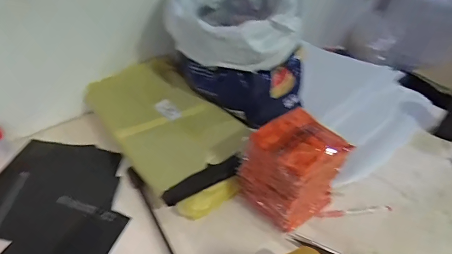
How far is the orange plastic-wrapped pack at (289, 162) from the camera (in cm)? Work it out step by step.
Opposite edges: (321, 124), (258, 210)
Physical size parallel to the image plane ≈ 19.6 cm
Size in the image = √((321 - 258)² + (210 - 124)²) = 107 px
Focal length ≈ 330 px
Depth = focal length × physical size / size in the image = 330 × 19.6 / 107 = 60.4 cm
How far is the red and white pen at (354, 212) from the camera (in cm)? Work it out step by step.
Opposite edges: (316, 215), (391, 208)
Physical size parallel to the image plane ≈ 14.7 cm
Size in the image = √((391 - 316)² + (215 - 208)²) = 75 px
Depth = focal length × physical size / size in the image = 330 × 14.7 / 75 = 64.7 cm
